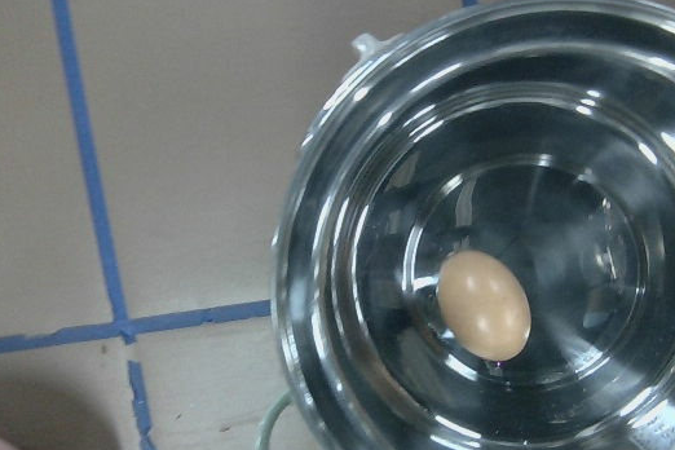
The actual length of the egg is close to 2.5 inches.
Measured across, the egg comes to 1.8 inches.
